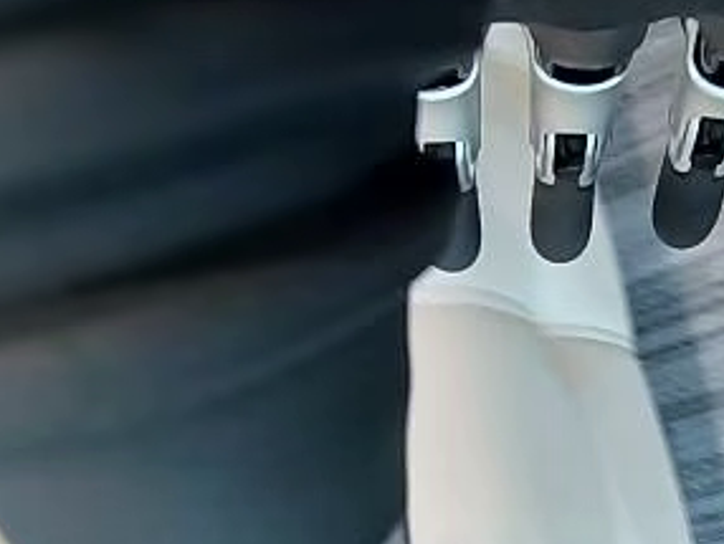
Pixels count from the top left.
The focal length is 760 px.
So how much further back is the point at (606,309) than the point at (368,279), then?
46.3 cm
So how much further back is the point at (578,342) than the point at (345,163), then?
40.3 cm
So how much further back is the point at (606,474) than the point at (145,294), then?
36.1 cm
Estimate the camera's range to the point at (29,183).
5.5 cm
